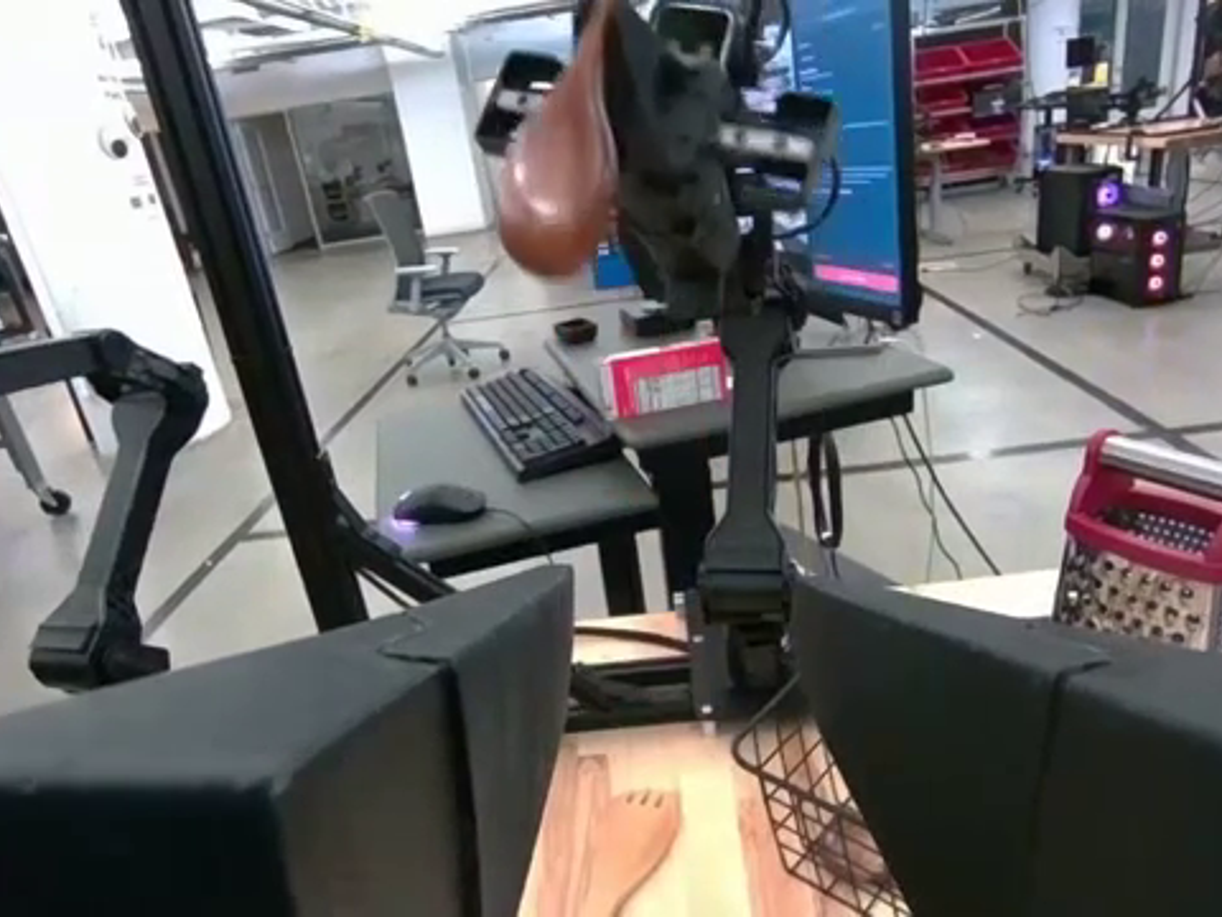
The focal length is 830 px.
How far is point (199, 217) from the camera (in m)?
0.59
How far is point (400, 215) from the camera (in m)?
5.15
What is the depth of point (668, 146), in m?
0.38
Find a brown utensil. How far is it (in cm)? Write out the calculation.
Pixel: (637, 818)
Edges: (590, 848), (663, 860)
Size in pixels = √((663 - 590)² + (860 - 848)²) = 74 px
Physical size ≈ 5.8 cm
Distance from the camera = focal length × physical size / size in pixels = 830 × 5.8 / 74 = 65.1 cm
